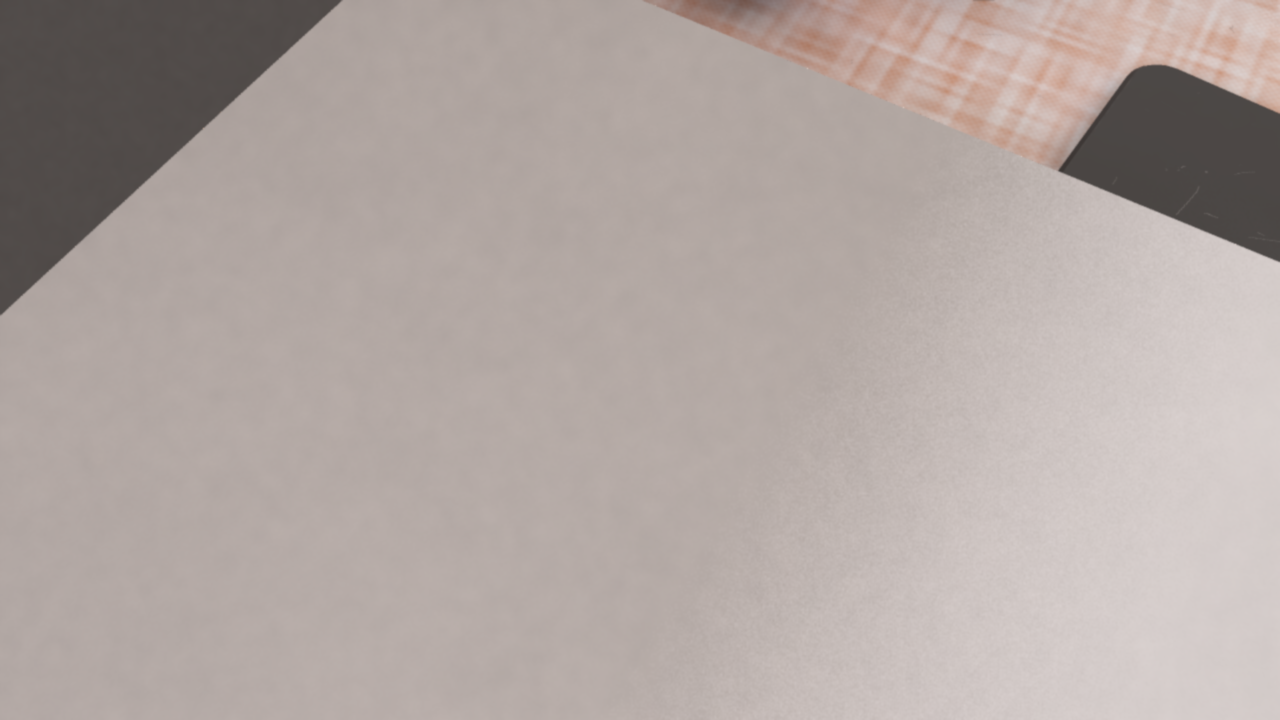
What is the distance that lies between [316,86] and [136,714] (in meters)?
0.143

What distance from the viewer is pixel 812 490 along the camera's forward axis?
21.8 centimetres

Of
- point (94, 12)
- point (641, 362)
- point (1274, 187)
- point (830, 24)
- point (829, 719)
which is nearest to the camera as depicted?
point (829, 719)

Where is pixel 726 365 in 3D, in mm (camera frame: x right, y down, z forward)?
(17, 1, 232)

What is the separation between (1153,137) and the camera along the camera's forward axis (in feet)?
1.036

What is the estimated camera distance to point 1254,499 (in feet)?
0.706

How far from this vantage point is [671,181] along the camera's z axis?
257 mm

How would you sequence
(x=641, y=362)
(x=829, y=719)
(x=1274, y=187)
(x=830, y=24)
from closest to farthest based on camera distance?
(x=829, y=719)
(x=641, y=362)
(x=1274, y=187)
(x=830, y=24)

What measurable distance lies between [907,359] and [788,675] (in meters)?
0.067

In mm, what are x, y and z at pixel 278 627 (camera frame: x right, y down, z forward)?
(-62, 46, 205)

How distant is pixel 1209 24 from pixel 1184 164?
66 millimetres

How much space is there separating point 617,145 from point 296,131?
71mm

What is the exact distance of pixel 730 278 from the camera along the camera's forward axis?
243mm

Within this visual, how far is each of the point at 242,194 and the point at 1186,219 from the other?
226 millimetres

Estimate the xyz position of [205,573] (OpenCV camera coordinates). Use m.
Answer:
(-0.076, 0.037, 0.211)

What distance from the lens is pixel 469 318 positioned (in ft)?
0.784

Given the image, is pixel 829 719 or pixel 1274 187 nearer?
pixel 829 719

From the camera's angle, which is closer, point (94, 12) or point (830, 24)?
point (830, 24)

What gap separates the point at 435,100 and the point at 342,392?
0.077 metres

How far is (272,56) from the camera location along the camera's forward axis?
0.613m

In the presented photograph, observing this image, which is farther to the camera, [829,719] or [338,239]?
[338,239]

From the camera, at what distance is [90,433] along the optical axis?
22.6 centimetres

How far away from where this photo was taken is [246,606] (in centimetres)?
20.8
